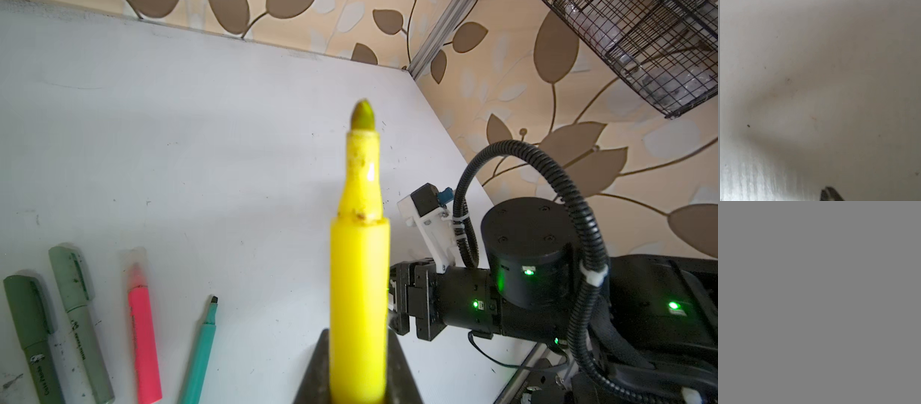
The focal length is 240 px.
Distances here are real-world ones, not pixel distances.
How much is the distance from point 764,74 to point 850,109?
4.1 cm or so.
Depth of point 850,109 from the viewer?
Roughly 11.4 cm from the viewpoint.
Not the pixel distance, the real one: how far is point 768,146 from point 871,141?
Around 4.6 cm.
